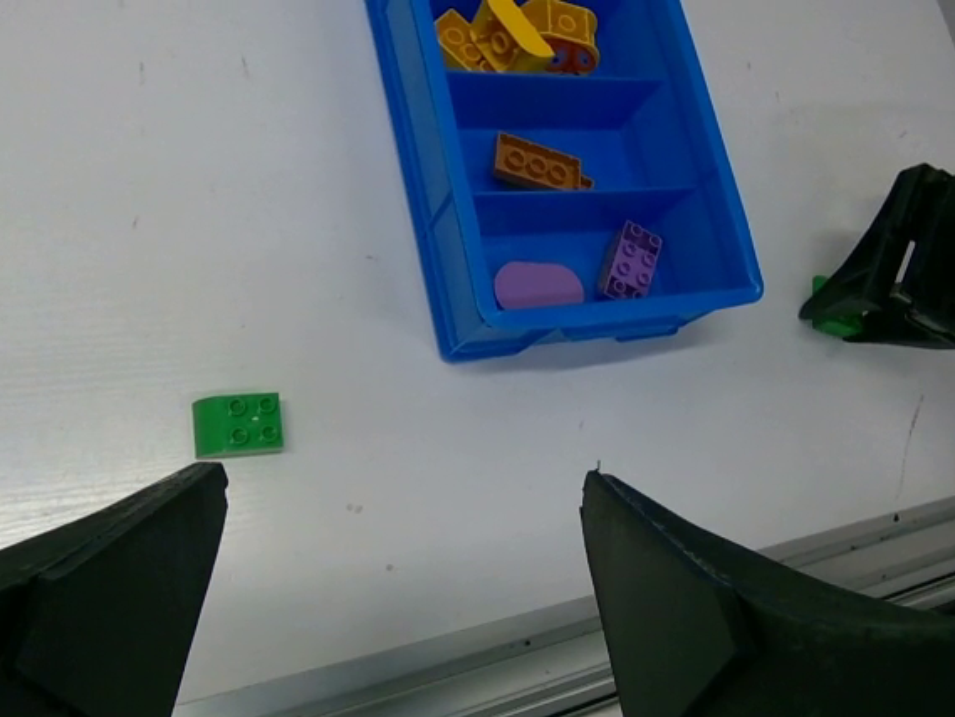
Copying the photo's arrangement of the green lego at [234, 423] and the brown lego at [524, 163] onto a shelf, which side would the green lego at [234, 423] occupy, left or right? left
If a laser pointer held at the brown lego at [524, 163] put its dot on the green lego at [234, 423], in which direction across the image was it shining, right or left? left
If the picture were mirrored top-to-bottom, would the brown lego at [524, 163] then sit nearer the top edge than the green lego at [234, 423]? no
